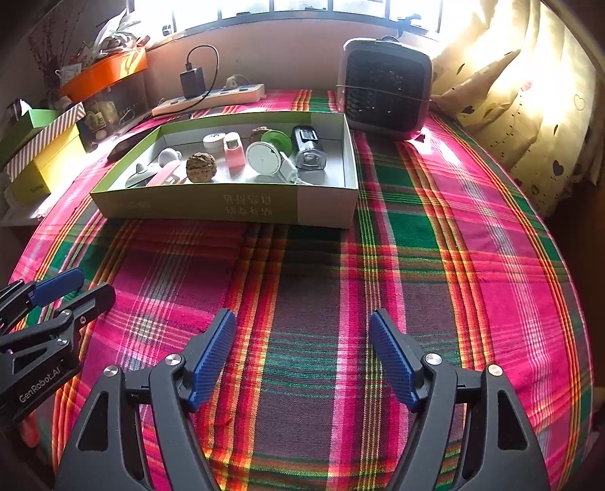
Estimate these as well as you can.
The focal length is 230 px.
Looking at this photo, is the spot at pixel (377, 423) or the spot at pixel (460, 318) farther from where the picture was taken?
The spot at pixel (460, 318).

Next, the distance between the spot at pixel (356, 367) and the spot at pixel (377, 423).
3.3 centimetres.

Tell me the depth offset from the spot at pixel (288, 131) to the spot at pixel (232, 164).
-3.5 centimetres.

